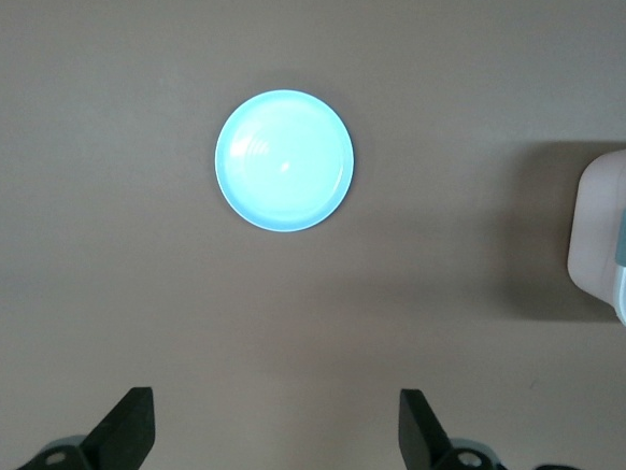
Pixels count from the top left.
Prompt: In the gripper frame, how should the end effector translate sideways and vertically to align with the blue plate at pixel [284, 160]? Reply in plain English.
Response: Aligning the claw with the blue plate at pixel [284, 160] in the gripper frame takes 1.5 cm left and 15.5 cm up.

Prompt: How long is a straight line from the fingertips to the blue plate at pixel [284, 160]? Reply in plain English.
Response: The straight-line distance between the gripper tips and the blue plate is 44.8 cm.

